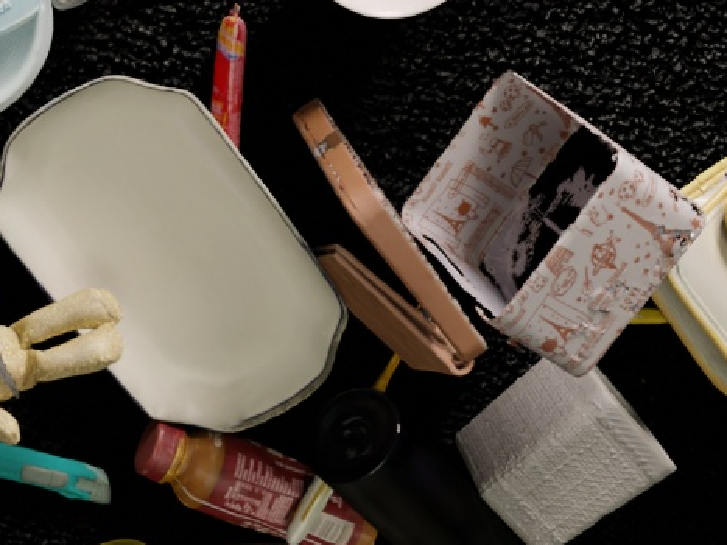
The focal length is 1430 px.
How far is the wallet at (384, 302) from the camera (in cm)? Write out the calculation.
Edge pixels: (314, 250), (462, 375)
Actual span ≈ 12.6 cm
Span in pixels = √((462 - 314)² + (375 - 250)²) = 194 px
Distance from the camera = focal length × actual span / span in pixels = 1430 × 12.6 / 194 = 92.9 cm
